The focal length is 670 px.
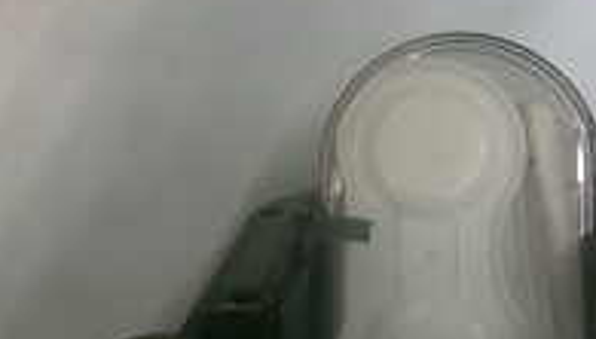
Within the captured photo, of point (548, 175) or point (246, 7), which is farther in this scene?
point (246, 7)

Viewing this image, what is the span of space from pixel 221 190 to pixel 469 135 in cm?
7.8

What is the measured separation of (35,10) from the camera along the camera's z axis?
163mm

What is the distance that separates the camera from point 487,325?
7.7 centimetres

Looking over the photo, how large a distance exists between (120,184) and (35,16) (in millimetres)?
45

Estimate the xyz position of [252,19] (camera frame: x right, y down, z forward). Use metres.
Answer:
(-0.010, -0.034, 0.156)

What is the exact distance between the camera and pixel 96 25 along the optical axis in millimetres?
160

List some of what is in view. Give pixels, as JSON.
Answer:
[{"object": "clear oval case", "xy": [456, 255]}]

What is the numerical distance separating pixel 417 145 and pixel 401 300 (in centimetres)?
1.9

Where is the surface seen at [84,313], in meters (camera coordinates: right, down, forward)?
(-0.044, 0.030, 0.144)

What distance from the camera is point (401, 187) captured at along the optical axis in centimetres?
7.9

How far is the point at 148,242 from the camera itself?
0.146 m

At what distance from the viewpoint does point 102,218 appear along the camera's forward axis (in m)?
0.149

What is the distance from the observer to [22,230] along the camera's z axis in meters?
0.150

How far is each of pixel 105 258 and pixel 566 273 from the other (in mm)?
100

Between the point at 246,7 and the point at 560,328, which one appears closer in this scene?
the point at 560,328

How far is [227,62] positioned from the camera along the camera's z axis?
0.507ft
